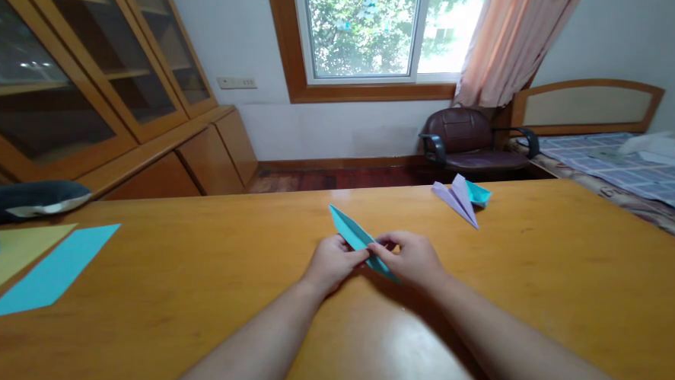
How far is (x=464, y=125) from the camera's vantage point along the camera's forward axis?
5.159 feet

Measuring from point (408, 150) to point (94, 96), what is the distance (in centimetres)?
179.4

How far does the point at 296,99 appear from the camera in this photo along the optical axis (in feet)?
5.214

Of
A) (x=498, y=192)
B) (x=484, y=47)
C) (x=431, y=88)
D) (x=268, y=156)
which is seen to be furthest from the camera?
(x=268, y=156)

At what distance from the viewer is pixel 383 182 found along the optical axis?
1840 mm

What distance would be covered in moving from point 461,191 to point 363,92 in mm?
1375

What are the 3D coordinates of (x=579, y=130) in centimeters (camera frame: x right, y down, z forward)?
(173.8, -56.8, 155.5)

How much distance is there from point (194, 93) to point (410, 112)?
4.927 feet

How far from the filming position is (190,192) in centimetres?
116.0

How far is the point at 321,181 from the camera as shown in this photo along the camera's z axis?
1.914 meters

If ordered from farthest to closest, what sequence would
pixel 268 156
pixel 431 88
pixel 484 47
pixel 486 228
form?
1. pixel 268 156
2. pixel 431 88
3. pixel 484 47
4. pixel 486 228

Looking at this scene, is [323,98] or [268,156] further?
[268,156]

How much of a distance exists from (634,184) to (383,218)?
1413mm

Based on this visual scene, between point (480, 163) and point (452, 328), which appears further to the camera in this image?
point (480, 163)

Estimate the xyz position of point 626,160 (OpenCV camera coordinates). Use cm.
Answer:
(167.1, -22.1, 125.8)

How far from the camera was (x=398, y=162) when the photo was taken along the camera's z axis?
6.588 feet

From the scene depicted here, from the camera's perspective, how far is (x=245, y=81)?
149.4 cm

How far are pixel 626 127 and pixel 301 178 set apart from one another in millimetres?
2468

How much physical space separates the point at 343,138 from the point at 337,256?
1.641m

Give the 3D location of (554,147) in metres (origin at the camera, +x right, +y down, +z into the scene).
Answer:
(1.427, -0.369, 1.450)

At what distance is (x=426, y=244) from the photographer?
349 millimetres

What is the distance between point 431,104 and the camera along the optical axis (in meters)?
1.659

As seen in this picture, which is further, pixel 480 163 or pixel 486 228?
pixel 480 163
